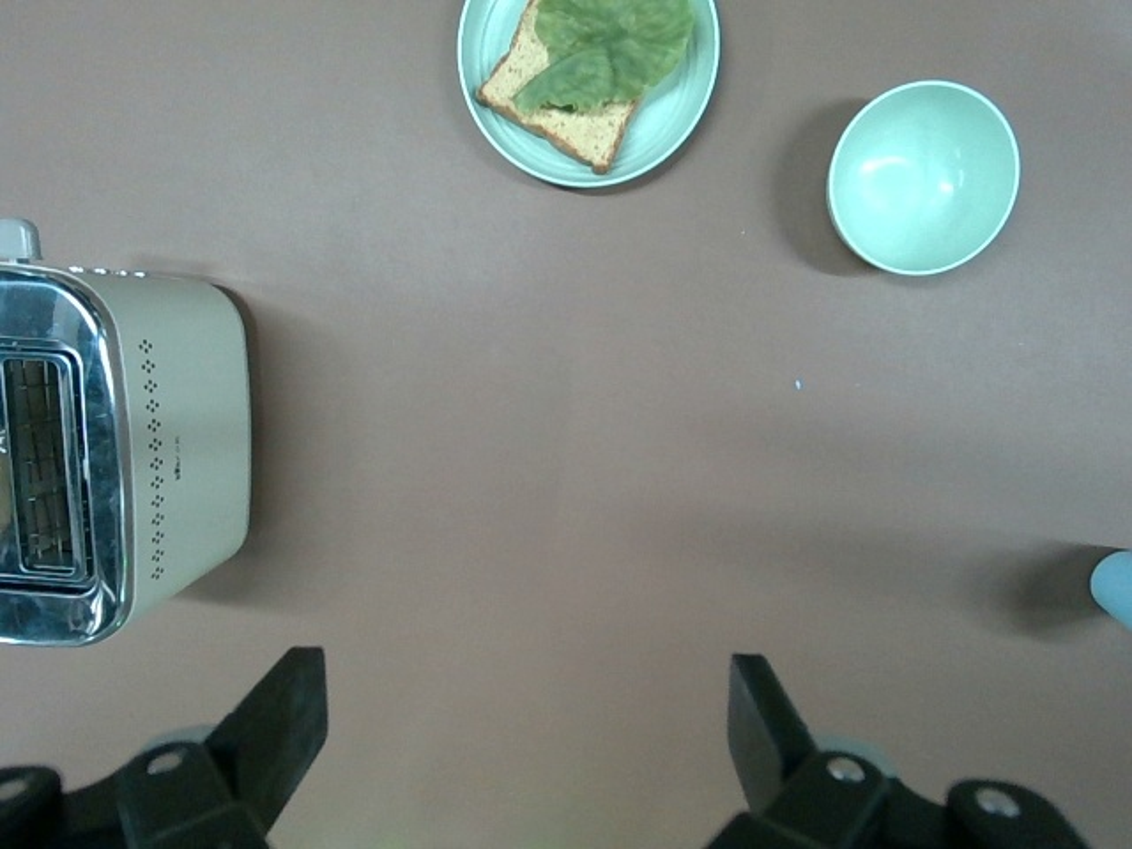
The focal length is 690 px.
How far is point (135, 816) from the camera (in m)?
0.10
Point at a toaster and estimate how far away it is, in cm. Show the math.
Position in the image: (124, 363)
Endpoints: (125, 271), (125, 623)
Size in pixels = 623 - 271 = 352 px
True size ≈ 24.0 cm
Depth = focal length × true size / size in pixels = 690 × 24.0 / 352 = 47.0 cm
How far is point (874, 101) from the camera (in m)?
0.48
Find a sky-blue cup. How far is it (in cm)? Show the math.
Position in the image: (925, 168)
Endpoints: (859, 113), (987, 242)
Size in pixels = √((987 - 859)² + (242 - 113)²) = 182 px
True size ≈ 13.5 cm
Depth = focal length × true size / size in pixels = 690 × 13.5 / 182 = 51.2 cm
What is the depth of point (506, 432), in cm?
59.1
